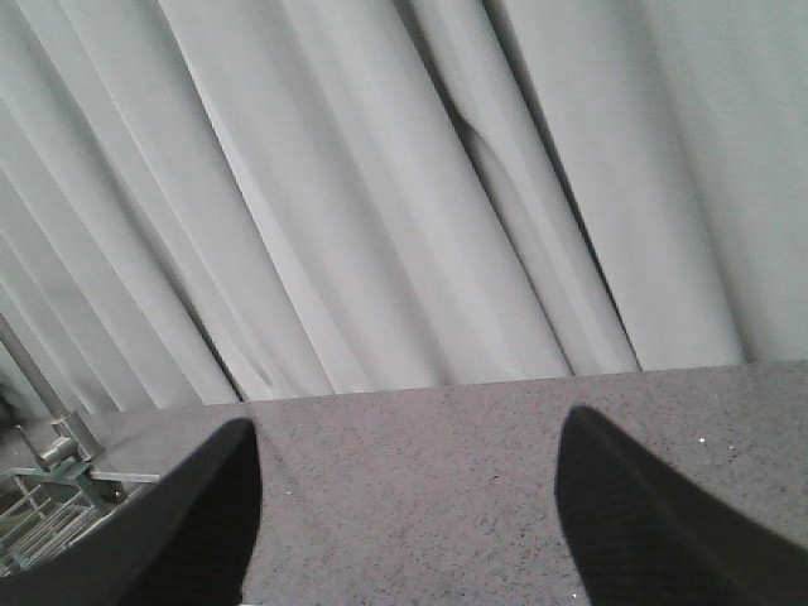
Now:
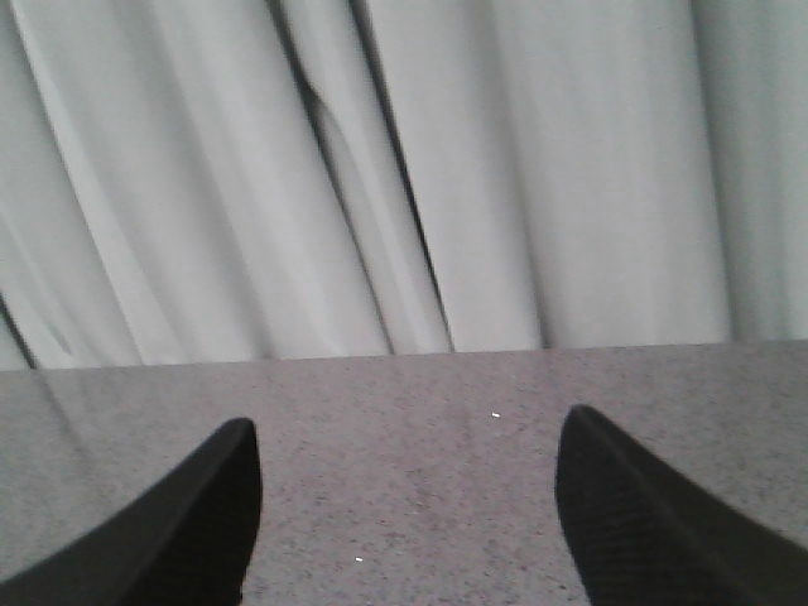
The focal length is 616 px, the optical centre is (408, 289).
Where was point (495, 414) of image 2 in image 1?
[701, 439]
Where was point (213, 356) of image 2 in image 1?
[397, 384]
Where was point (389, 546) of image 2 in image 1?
hidden
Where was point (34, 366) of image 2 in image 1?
[243, 400]
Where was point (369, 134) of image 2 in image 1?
[532, 161]
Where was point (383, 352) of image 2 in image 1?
[563, 374]
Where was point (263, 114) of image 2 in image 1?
[426, 156]
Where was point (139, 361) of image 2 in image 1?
[331, 391]
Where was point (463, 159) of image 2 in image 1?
[636, 173]
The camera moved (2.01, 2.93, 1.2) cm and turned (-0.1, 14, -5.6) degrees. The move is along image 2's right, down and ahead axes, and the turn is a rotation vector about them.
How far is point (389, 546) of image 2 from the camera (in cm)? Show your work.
Match in image 1: hidden, so can't triangulate
Depth by eye ≈ 43.7 cm
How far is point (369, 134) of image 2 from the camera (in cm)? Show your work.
Match in image 1: (532, 161)
Lens distortion: small
Without the rotation = (532, 161) rotated by (0.1, -14, 5.6) degrees = (392, 168)
Parallax in y = 168 - 134 = 34 px
Pixels from centre = 168 - 289 = -121 px
Depth = (focal length * move down - pixels from centre * move ahead) / parallax = (616 * 2.93 - (-121) * 1.2) / 34 = (1804.88 - (-145.2)) / 34 = 1950.08 / 34 = 57.4 cm
